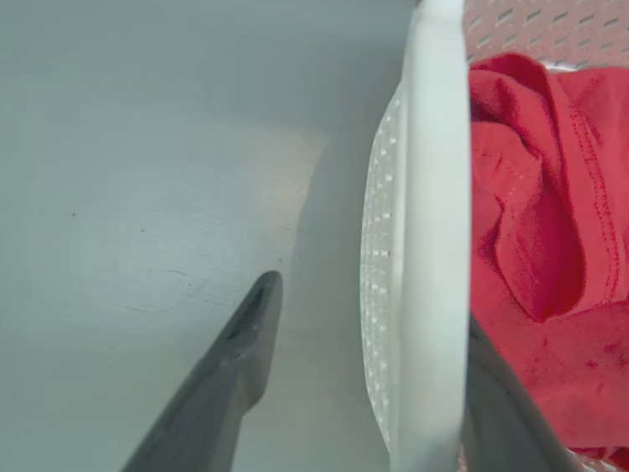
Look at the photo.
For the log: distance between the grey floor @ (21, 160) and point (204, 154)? Approximately 87 millimetres.
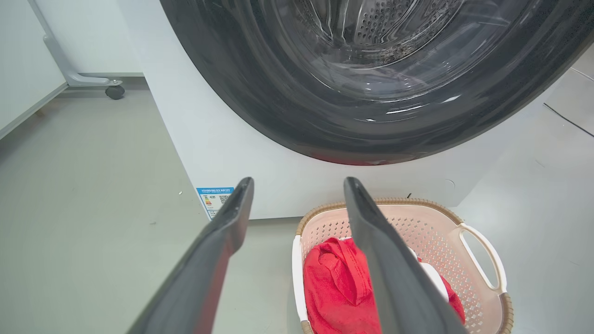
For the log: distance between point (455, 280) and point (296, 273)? Approximately 280 millimetres.
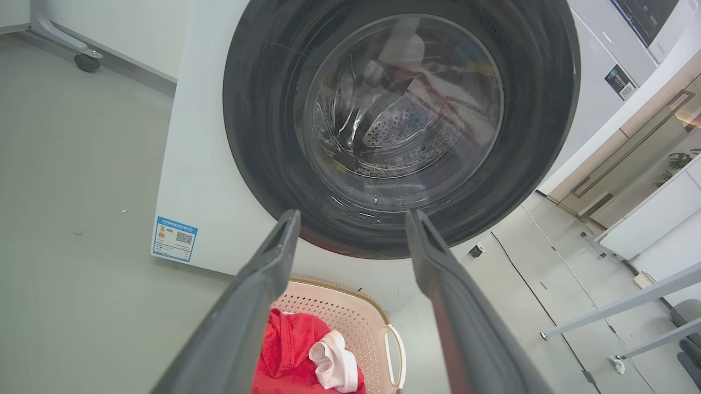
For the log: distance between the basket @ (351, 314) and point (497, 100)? Approximately 477 millimetres.
